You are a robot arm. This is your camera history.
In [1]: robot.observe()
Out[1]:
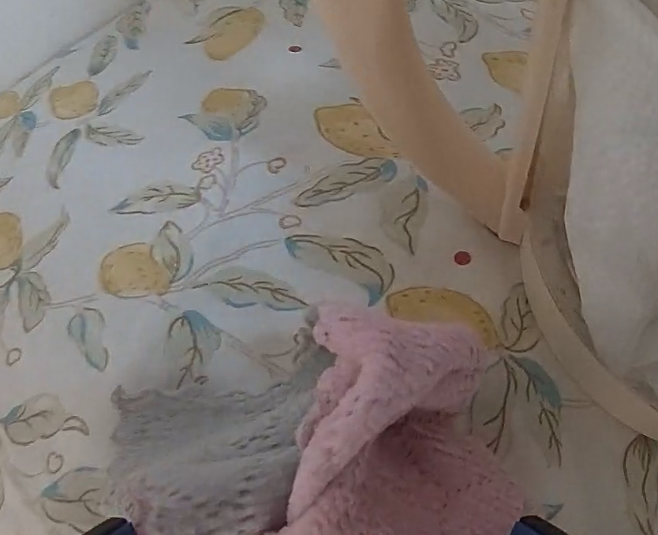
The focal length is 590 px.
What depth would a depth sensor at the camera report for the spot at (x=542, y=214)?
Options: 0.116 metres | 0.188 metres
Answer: 0.188 metres
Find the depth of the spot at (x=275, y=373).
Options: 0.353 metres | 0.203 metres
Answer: 0.203 metres
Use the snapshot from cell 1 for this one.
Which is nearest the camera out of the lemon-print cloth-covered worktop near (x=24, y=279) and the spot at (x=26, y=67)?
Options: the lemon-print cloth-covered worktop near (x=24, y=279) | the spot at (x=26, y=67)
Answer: the lemon-print cloth-covered worktop near (x=24, y=279)
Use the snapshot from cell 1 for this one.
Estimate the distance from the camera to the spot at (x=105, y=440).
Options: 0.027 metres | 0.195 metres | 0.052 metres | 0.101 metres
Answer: 0.195 metres
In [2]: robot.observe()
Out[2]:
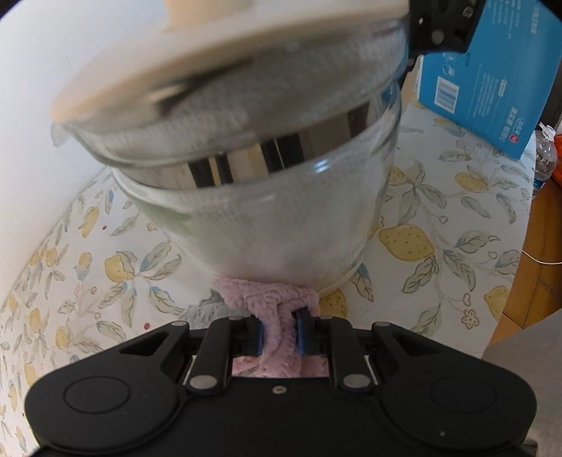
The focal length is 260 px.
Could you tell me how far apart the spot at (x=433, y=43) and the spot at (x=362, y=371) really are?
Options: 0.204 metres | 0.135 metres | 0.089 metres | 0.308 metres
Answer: 0.135 metres
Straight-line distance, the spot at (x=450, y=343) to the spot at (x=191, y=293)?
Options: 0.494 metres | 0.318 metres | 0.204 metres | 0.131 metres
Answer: 0.204 metres
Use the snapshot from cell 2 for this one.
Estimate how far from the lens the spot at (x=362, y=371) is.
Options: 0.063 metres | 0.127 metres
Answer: 0.063 metres
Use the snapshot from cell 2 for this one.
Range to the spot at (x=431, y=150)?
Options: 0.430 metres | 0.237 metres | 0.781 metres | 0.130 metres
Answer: 0.237 metres
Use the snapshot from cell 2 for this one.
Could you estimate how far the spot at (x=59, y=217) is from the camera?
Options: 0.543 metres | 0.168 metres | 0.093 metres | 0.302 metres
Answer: 0.302 metres
